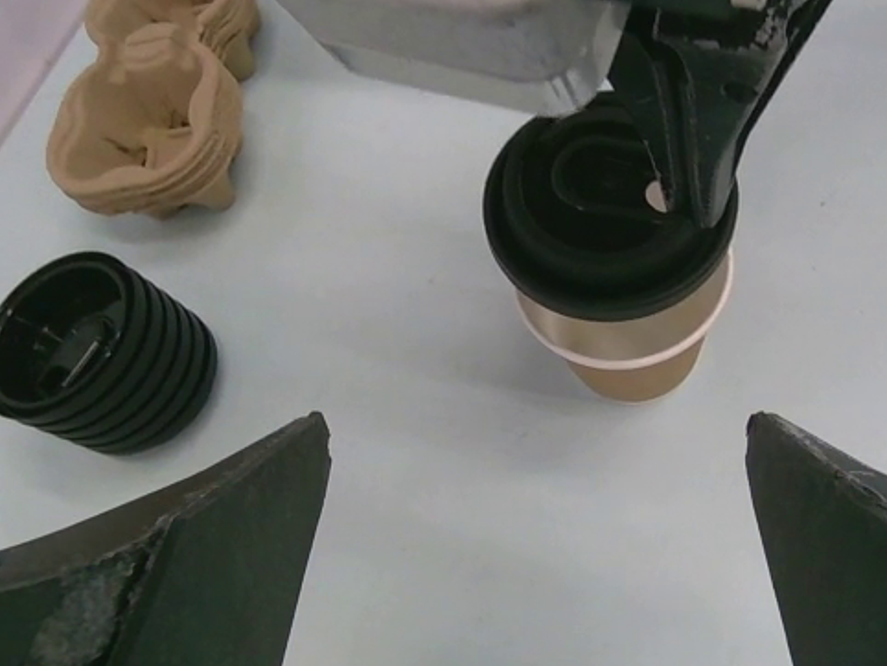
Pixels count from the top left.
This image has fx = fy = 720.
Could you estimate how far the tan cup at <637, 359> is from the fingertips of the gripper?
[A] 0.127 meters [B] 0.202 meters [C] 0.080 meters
A

